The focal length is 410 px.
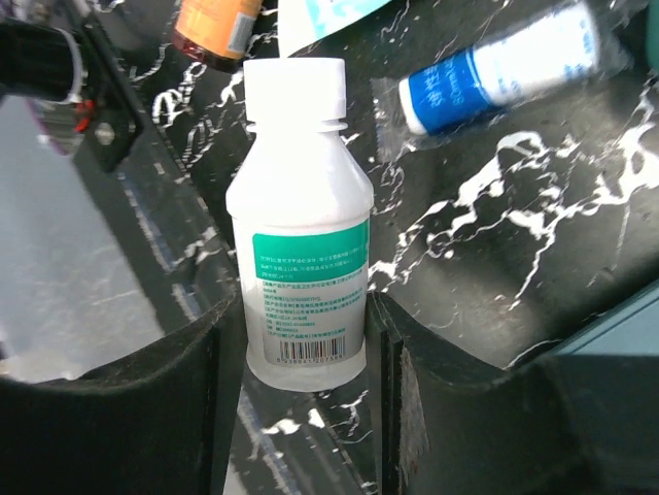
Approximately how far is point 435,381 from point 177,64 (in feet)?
1.085

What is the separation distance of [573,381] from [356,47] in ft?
0.788

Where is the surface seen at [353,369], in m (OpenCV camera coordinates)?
(0.008, 0.039, 0.133)

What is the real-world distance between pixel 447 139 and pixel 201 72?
195 millimetres

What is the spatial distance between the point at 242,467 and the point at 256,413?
60 mm

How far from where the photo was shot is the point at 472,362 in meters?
0.079

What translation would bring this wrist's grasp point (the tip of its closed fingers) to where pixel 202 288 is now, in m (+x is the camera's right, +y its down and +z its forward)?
(-0.100, 0.014, 0.192)

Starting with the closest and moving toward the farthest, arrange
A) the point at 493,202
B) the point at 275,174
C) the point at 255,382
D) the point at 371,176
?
the point at 275,174
the point at 493,202
the point at 371,176
the point at 255,382

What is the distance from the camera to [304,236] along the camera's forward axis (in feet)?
0.361

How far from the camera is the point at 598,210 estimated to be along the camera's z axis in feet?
0.614

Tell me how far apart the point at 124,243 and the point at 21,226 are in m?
0.223

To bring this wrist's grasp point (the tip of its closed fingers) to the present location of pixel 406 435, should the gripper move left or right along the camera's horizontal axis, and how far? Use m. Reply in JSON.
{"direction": "right", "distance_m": 0.023}

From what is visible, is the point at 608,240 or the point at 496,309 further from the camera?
the point at 496,309

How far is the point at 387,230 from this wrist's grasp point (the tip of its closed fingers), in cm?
10.8

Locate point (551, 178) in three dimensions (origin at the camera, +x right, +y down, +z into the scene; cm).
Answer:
(10.7, -3.5, 19.5)

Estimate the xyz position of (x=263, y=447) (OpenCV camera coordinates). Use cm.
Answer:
(-5.5, 16.0, 33.0)

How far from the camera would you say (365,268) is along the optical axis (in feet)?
0.415

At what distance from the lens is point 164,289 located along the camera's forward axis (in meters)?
0.367

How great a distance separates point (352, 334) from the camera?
12.8 centimetres

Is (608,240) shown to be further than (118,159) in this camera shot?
No

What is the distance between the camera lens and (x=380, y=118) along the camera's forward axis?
0.771 ft

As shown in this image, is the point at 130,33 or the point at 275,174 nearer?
the point at 275,174

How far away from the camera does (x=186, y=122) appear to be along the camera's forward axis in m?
0.318

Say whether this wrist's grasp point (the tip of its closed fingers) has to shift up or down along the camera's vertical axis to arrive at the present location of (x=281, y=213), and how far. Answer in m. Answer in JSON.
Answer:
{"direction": "up", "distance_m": 0.027}

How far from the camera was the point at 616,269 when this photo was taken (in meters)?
0.187

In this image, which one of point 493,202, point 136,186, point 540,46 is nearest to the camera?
point 540,46

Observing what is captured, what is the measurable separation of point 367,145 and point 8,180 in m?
0.498
